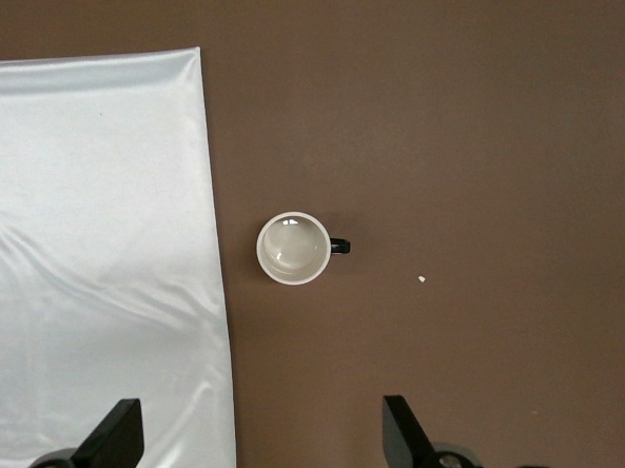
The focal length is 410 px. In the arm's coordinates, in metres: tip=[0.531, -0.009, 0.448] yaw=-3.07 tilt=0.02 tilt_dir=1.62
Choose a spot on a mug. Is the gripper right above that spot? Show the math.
Mug: pixel (295, 247)
Going straight down, the gripper lands at: (280, 255)
Gap right in the picture: about 0.023 m
Gap up in the picture: about 0.012 m
Picture right, in the arm's axes = (cos(yaw), sin(yaw)) = (cos(-3.07), sin(-3.07)) = (-0.997, -0.072)
Picture up, in the arm's axes = (-sin(yaw), cos(yaw)) = (0.072, -0.997)
Move = gap right * picture right + gap up * picture up = 0.023 * (-0.997, -0.072) + 0.012 * (0.072, -0.997) = (-0.022, -0.014) m
New position = tip + move = (0.531, -0.009) + (-0.022, -0.014) = (0.509, -0.023) m
Distance to move = sqrt((-0.022)^2 + (-0.014)^2) = 0.026 m
Lined up (within 0.02 m)? 0.026 >= 0.02, so no
